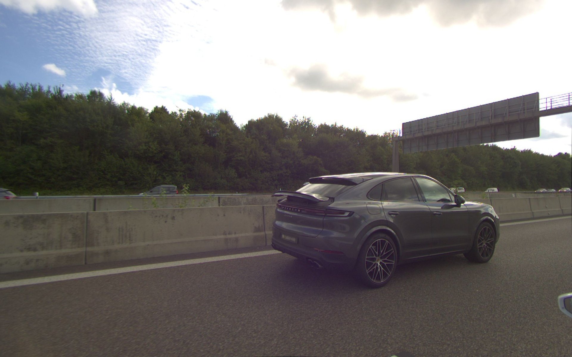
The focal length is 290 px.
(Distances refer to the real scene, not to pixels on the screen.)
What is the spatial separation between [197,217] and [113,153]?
49.8 meters

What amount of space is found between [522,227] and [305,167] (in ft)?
165

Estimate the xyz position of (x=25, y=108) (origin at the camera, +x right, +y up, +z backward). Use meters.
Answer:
(-39.11, 10.34, -43.69)

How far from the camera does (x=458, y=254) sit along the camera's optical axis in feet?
19.5

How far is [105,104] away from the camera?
49836 mm

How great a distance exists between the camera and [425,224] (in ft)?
16.2

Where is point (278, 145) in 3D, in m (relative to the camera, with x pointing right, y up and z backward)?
(-1.97, 7.03, -61.27)

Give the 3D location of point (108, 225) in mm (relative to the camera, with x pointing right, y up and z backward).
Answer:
(-3340, -808, -5442)

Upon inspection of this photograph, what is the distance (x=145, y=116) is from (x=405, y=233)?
2165 inches

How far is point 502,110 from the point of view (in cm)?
2942

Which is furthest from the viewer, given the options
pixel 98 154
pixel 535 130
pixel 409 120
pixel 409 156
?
pixel 409 156

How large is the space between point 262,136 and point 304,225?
58.3 metres

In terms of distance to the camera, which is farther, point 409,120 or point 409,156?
point 409,156

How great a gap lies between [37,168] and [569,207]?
54.0m

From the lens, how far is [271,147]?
57871 mm

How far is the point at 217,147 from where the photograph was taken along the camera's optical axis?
172ft

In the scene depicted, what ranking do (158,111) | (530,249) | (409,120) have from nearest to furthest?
(530,249) → (409,120) → (158,111)

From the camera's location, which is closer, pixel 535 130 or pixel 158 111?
pixel 535 130

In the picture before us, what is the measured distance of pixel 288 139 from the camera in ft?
203

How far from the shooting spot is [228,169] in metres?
51.7

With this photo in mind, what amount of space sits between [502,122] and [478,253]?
30.1m

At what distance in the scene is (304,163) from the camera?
2295 inches

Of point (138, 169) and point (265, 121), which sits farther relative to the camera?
point (265, 121)
